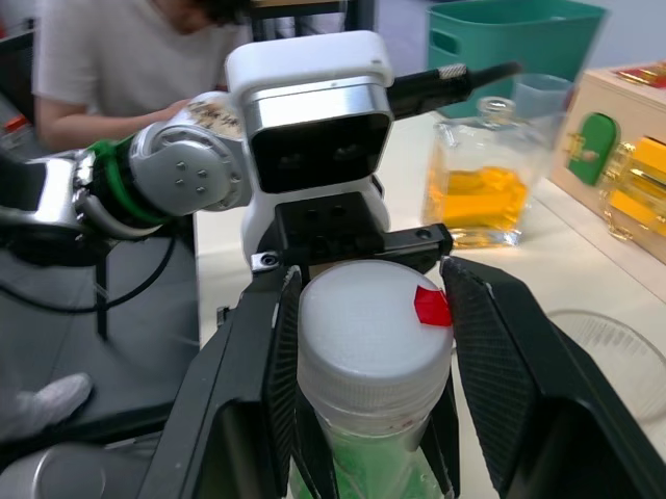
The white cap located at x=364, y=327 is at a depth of 9.7 centimeters.
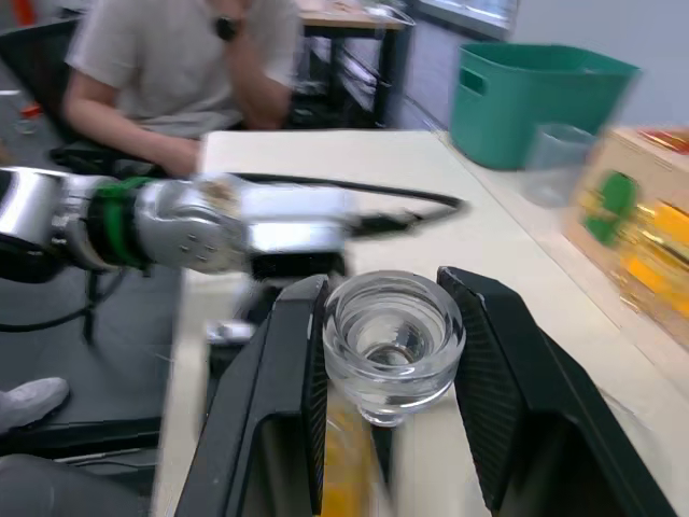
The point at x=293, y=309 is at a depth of 7.7 centimeters.
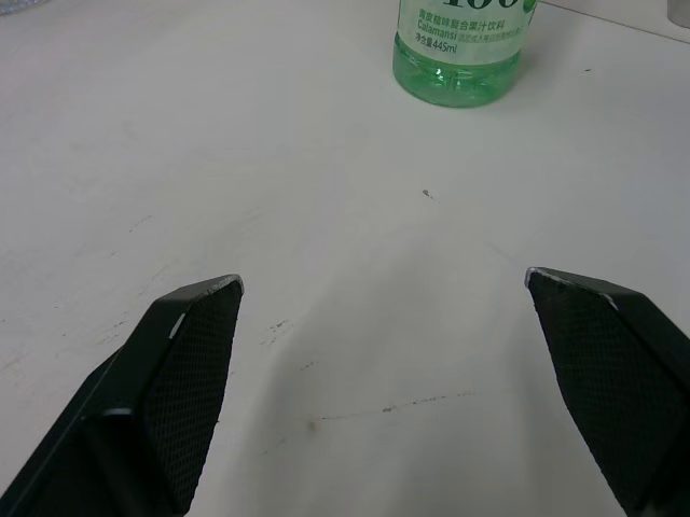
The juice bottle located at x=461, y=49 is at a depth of 18.5 centimeters.
